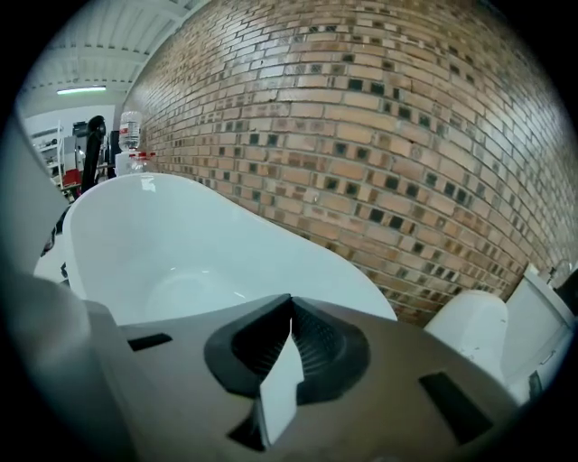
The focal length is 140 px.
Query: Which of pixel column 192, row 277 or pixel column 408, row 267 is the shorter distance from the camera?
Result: Pixel column 408, row 267
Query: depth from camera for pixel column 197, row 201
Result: 652 mm
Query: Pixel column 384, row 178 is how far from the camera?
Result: 375 mm
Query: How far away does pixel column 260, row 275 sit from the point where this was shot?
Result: 590 mm
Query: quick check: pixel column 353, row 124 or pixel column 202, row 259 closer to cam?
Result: Pixel column 353, row 124
